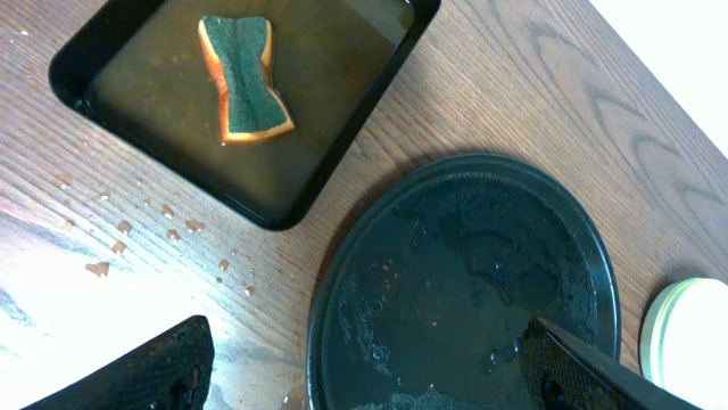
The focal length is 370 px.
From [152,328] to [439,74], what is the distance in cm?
33.9

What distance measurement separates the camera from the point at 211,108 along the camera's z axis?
0.293 meters

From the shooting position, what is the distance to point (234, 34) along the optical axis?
0.899 feet

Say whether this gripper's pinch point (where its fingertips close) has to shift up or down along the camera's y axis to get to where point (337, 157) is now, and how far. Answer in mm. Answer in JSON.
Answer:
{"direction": "up", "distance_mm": 75}

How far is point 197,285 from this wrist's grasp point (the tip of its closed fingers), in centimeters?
23.3

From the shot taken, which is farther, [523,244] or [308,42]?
[523,244]

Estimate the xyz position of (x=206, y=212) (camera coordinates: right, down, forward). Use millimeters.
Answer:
(-126, 5, 291)

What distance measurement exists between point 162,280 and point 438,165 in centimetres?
25.1

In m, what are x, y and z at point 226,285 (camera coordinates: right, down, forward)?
(-0.111, 0.063, 0.293)

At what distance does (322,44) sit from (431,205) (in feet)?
0.585

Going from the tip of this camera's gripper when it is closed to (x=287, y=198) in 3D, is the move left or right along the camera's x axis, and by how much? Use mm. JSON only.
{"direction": "left", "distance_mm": 66}

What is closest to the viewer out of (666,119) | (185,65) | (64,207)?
(64,207)

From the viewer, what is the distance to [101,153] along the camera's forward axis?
0.876 feet

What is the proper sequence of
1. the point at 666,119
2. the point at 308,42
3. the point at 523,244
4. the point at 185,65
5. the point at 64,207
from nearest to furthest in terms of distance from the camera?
the point at 64,207
the point at 185,65
the point at 308,42
the point at 523,244
the point at 666,119

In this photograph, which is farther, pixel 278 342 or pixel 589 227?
pixel 589 227

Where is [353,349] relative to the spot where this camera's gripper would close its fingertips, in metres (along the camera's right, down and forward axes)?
(-0.011, 0.091, 0.227)

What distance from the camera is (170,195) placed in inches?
11.09

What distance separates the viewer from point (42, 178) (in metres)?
0.254

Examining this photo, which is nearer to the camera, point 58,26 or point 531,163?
point 58,26

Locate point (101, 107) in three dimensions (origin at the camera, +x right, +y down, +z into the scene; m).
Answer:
(-0.193, -0.072, 0.266)

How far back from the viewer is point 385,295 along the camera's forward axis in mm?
336

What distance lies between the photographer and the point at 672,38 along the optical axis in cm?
44.1

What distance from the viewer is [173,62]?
0.285 metres

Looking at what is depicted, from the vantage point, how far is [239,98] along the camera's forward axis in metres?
0.273

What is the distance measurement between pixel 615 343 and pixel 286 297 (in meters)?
0.376

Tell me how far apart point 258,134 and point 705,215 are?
2.013 ft

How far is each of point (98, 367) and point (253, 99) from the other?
0.729ft
